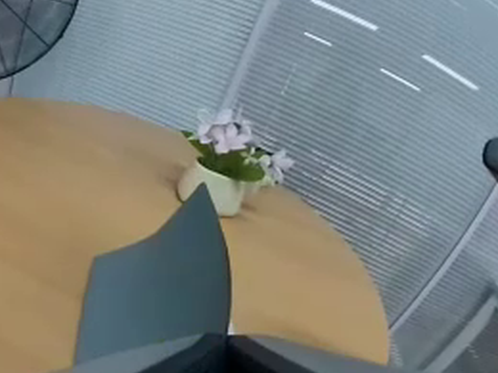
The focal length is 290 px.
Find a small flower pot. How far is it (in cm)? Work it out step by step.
Pixel: (225, 192)
Opposite edges: (180, 177), (242, 202)
Size in pixels = √((242 − 180)² + (202 − 177)²) = 67 px
Actual size ≈ 12.3 cm
Distance = focal length × actual size ÷ size in pixels = 290 × 12.3 ÷ 67 = 53.2 cm
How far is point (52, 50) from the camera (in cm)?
115.0
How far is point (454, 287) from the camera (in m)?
1.05
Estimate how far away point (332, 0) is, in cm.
88.0
